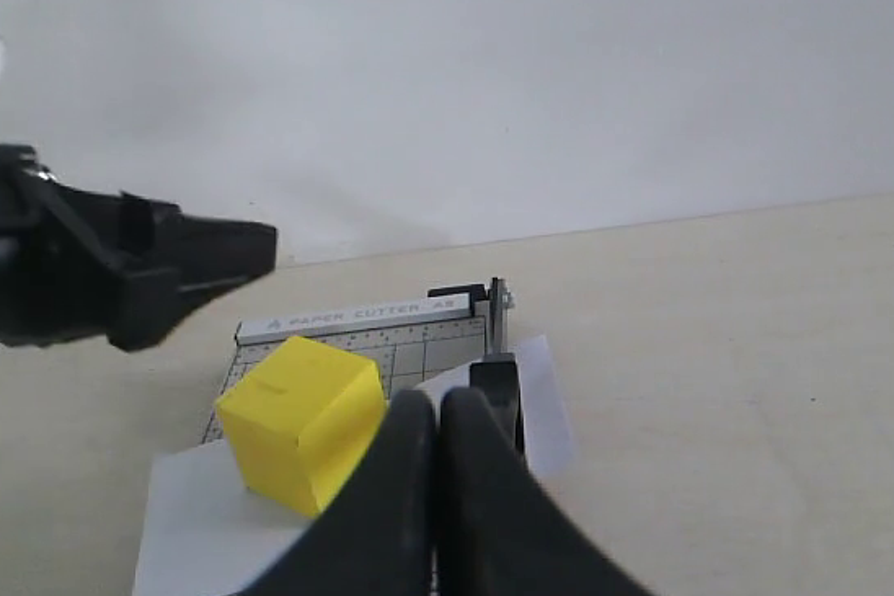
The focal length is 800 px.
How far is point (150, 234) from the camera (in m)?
0.284
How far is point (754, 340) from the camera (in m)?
0.528
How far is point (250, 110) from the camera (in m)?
0.642
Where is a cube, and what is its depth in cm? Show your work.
Position in the image: (302, 415)
Endpoints: (258, 492), (330, 348)
Span in pixels = √((330 − 258)² + (492 − 348)²) = 161 px
Actual span ≈ 8.5 cm
Depth = focal length × actual span ÷ span in pixels = 800 × 8.5 ÷ 161 = 42.2 cm
